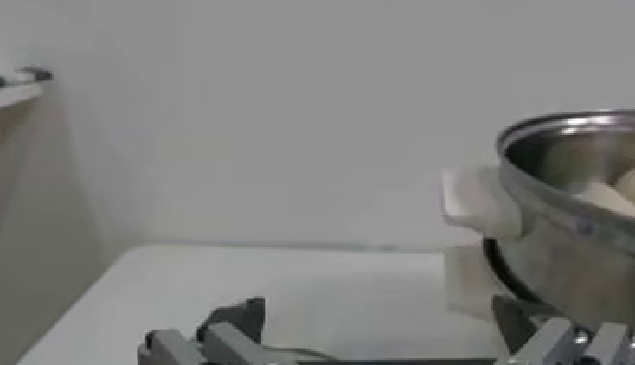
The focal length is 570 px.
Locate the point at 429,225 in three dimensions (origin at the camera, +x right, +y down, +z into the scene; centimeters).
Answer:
(14.1, 5.4, 70.3)

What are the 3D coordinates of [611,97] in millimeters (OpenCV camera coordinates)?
(335, -96, 623)

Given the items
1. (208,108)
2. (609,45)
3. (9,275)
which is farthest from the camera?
(9,275)

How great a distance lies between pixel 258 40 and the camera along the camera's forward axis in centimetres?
65.7

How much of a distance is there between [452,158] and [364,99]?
0.13m

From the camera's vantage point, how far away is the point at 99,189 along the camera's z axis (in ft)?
2.44

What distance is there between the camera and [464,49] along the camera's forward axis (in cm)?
62.8

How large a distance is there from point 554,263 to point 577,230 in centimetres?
2.8

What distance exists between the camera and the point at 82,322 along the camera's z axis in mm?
587

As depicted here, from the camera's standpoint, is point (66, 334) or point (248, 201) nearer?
point (66, 334)

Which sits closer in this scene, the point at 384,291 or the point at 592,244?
the point at 592,244

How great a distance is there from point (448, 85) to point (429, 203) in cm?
14.6

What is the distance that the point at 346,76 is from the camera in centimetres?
65.6

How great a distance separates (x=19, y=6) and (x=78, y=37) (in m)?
0.08

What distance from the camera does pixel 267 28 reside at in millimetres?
651

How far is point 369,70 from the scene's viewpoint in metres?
0.65

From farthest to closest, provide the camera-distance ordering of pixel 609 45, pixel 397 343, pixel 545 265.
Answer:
1. pixel 609 45
2. pixel 397 343
3. pixel 545 265

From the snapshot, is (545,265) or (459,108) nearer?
(545,265)

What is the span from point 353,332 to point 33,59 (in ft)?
1.64

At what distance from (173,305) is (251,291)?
0.08 metres

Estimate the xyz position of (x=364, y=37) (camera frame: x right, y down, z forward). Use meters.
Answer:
(0.054, -0.164, 0.639)

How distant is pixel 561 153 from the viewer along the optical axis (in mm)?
448

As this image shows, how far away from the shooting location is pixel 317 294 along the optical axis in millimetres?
620
